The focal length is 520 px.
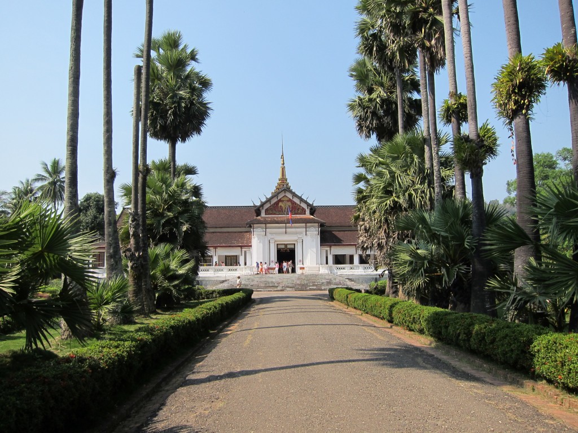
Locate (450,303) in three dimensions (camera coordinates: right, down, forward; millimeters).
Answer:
(4567, 2471, 14609)

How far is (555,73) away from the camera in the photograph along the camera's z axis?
9383 mm

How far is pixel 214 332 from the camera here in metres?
14.8

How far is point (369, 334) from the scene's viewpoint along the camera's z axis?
1301 centimetres

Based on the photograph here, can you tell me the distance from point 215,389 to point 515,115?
7806mm

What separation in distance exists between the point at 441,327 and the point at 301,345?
3.06 m

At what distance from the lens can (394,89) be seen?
26453 mm

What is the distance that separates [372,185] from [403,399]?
50.1 feet

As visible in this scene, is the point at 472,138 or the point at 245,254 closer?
the point at 472,138

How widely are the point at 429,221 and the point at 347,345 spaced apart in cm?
466

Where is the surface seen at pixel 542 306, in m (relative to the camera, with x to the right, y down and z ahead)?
(4.58, 1.63, 9.30)

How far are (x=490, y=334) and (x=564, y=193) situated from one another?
2550mm

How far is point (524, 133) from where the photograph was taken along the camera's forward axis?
10.5 metres

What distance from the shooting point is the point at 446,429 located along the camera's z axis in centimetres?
511

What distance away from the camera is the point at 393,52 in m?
20.0

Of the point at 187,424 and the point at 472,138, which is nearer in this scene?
the point at 187,424

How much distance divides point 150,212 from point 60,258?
18174 mm

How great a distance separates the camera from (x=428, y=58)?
18.2 m

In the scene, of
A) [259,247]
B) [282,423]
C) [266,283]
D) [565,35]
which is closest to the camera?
[282,423]

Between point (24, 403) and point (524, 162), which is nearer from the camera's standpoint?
point (24, 403)

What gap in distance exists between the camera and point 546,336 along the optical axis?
23.1 ft

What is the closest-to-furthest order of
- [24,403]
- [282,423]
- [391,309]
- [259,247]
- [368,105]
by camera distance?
[24,403], [282,423], [391,309], [368,105], [259,247]

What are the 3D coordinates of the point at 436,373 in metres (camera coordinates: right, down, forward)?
(2.31, 2.46, 8.07)
